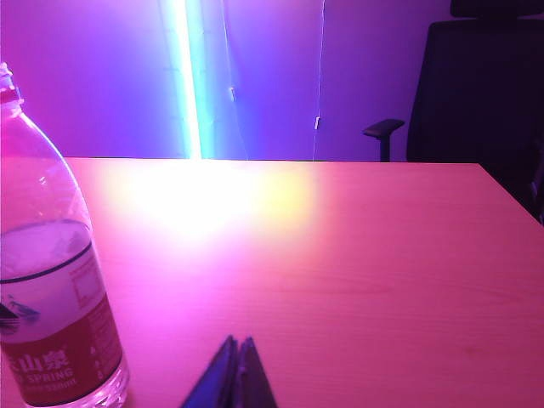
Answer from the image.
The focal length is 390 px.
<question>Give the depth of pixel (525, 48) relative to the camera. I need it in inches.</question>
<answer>51.2 in.</answer>
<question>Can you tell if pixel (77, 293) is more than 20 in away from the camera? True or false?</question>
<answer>False.</answer>
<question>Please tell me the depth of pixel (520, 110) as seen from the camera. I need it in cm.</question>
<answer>134.4 cm.</answer>
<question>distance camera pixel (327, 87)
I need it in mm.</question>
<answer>1769 mm.</answer>
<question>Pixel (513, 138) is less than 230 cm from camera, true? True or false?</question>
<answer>True.</answer>
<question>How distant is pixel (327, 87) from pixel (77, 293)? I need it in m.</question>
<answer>1.692 m.</answer>
